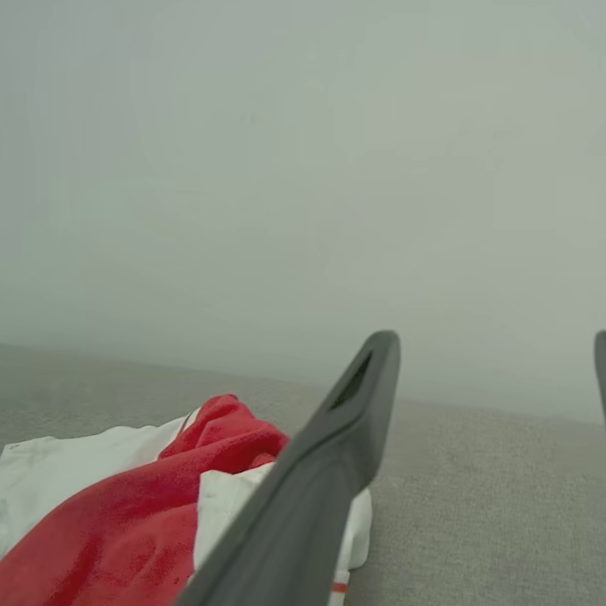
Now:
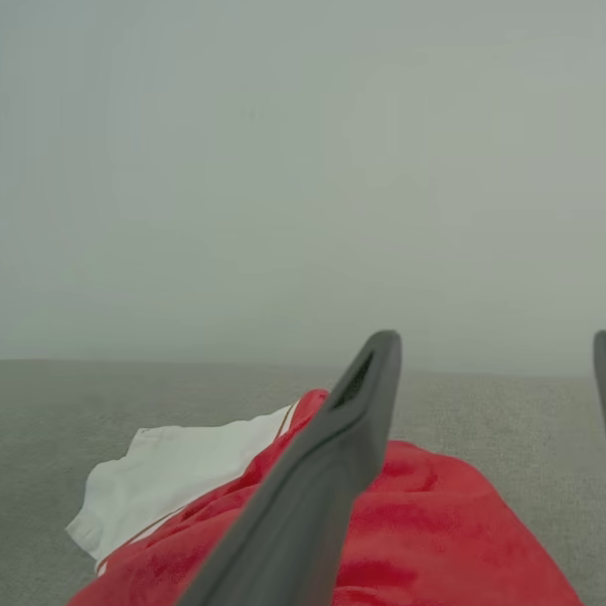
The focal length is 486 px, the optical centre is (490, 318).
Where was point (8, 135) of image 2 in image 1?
out of view
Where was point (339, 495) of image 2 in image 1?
on the gripper
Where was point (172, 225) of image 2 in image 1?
[145, 217]
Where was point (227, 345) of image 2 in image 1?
[188, 346]
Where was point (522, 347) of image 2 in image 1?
[490, 379]
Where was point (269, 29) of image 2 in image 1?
[273, 36]
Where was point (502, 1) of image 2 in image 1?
[507, 43]
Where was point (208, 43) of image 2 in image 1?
[207, 41]
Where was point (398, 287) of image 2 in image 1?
[373, 307]
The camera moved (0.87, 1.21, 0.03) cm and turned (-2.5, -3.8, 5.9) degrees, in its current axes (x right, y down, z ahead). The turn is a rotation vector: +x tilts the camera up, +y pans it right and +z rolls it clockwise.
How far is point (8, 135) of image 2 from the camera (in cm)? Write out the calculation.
In image 1: out of view, so can't triangulate
Depth ≈ 63.2 cm
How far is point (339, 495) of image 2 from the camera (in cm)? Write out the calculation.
In image 1: it moves with the camera, so can't triangulate
Depth ≈ 7.7 cm
